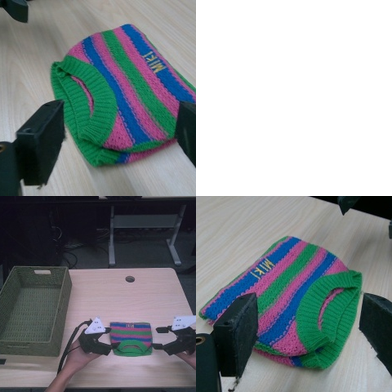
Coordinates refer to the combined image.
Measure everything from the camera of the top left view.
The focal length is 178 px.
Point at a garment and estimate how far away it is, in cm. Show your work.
Location: (130, 86)
Edge pixels: (69, 130), (167, 62)
Size in pixels = √((167 - 69)² + (130 - 62)²) = 119 px
True size ≈ 13.0 cm
Distance = focal length · true size / size in pixels = 178 · 13.0 / 119 = 19.4 cm
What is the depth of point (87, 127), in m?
0.170
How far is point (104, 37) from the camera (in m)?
0.236
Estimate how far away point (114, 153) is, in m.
0.161
